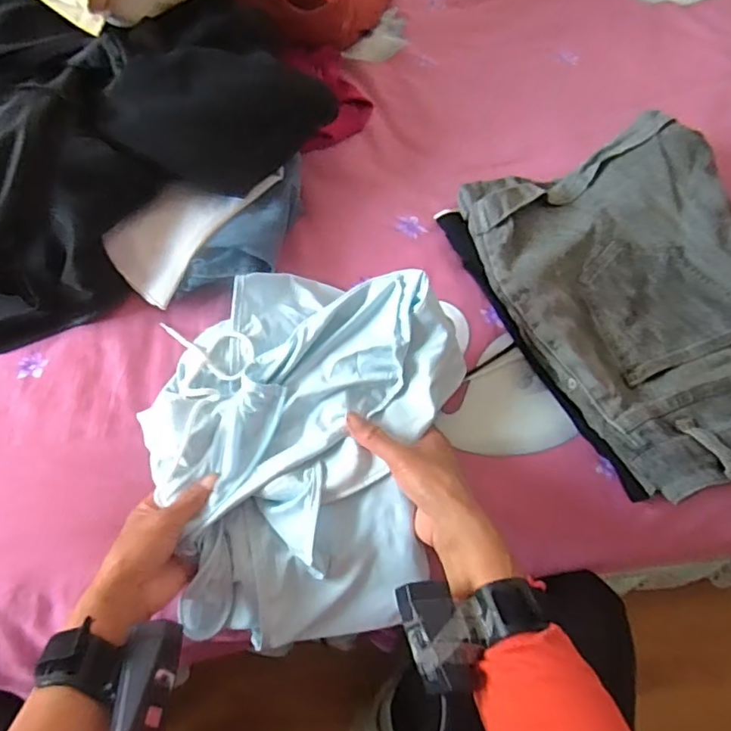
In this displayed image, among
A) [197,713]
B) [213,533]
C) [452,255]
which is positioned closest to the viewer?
[213,533]

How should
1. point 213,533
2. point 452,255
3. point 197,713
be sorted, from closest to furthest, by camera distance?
point 213,533 → point 452,255 → point 197,713

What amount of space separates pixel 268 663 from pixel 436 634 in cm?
64.7

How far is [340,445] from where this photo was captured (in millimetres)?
480

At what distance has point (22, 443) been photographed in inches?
18.52

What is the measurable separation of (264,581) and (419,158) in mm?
512

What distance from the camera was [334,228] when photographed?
641 millimetres

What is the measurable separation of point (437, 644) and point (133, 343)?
1.250 ft

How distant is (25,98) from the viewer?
503 millimetres

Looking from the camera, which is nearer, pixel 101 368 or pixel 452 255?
pixel 101 368

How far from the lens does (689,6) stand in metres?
0.88

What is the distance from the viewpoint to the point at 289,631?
45.1cm

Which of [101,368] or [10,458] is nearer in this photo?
[10,458]

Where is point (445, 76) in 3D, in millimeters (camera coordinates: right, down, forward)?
(97, -376, 790)

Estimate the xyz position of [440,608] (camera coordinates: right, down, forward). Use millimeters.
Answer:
(47, 163, 376)

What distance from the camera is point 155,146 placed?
1.783 feet

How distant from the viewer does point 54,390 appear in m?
0.50

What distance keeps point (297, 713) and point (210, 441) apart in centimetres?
63.0

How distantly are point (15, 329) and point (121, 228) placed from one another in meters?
0.14

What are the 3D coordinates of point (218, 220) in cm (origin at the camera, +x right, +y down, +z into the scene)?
(-15.0, -14.2, 55.5)

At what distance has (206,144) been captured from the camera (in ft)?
1.83

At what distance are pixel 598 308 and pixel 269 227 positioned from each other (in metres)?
0.33

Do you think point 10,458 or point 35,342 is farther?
point 35,342
